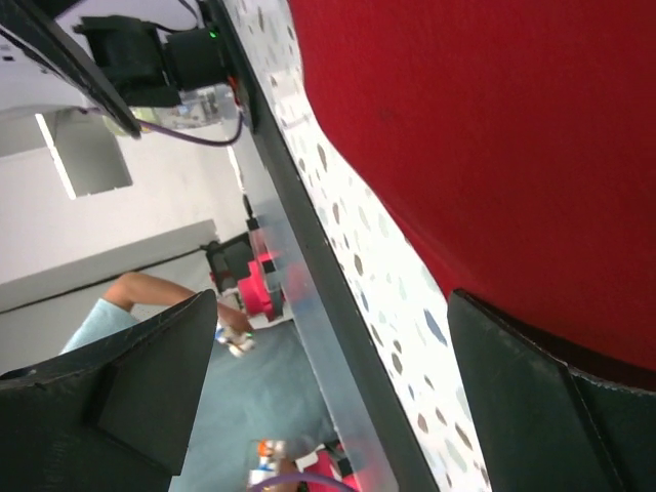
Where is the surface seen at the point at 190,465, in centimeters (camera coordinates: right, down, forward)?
(-38.0, 55.6, 103.9)

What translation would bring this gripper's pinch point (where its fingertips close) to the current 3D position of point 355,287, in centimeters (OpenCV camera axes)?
(1.6, 0.9, 16.0)

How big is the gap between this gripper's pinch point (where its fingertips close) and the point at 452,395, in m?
0.091

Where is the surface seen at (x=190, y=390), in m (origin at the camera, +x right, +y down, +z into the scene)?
(-0.045, 0.042, 0.122)

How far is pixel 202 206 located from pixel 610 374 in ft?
8.744

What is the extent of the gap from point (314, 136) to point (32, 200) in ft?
9.216

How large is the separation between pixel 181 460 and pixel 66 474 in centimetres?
5.1

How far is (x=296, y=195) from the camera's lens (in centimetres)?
39.1

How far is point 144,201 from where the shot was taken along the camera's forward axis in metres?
2.508

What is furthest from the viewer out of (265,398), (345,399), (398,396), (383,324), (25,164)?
(25,164)

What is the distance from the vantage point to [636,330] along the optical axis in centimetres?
8.5

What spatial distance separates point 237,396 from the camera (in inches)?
44.24

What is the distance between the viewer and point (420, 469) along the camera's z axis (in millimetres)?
296

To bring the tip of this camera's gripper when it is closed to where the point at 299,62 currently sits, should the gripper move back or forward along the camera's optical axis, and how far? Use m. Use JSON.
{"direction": "forward", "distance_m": 0.100}

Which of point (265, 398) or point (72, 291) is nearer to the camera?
point (265, 398)

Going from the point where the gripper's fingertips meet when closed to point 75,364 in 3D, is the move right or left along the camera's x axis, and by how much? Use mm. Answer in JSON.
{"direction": "left", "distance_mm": 51}

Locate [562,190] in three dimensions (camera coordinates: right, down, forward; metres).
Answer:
(0.050, -0.014, 0.089)

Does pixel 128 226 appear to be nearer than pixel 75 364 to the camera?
No

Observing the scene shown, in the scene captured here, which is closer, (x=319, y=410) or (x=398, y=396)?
(x=398, y=396)

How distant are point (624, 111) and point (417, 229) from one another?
0.091 meters

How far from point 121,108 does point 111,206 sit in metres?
2.658

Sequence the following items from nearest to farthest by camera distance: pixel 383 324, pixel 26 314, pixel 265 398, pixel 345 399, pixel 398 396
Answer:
pixel 383 324
pixel 398 396
pixel 345 399
pixel 265 398
pixel 26 314

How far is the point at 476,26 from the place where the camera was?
0.094 m

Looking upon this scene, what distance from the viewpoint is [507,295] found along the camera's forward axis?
12.0 cm

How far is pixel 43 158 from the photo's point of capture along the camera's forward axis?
2421 mm

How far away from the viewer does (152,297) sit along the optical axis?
1027 millimetres

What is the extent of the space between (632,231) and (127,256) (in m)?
2.907
